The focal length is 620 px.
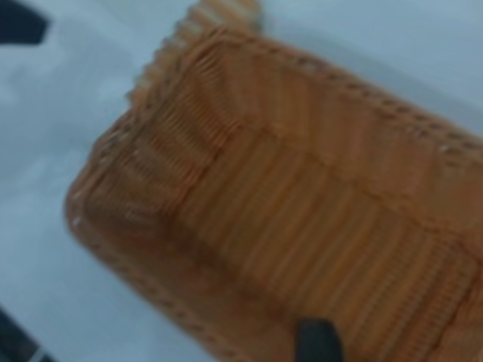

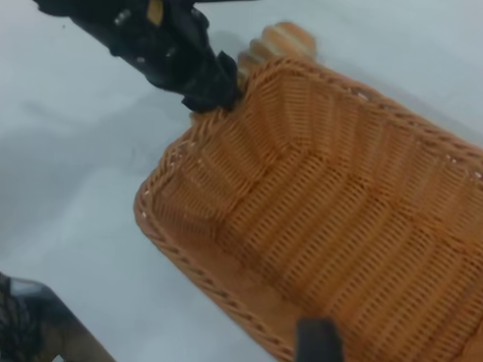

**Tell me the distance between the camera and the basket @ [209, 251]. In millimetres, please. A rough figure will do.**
502 mm

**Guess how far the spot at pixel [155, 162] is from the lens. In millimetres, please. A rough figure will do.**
600 mm

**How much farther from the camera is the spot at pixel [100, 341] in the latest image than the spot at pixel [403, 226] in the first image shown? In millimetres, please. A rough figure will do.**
77 mm

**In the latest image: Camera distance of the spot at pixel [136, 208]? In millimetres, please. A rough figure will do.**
472 mm

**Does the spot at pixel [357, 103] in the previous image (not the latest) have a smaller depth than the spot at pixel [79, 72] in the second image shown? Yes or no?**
yes

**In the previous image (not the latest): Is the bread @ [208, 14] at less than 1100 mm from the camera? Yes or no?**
yes

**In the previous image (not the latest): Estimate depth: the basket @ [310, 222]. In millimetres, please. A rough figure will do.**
473 mm

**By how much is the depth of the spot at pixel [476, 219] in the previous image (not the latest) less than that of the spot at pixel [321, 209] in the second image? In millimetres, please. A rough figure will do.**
114 mm

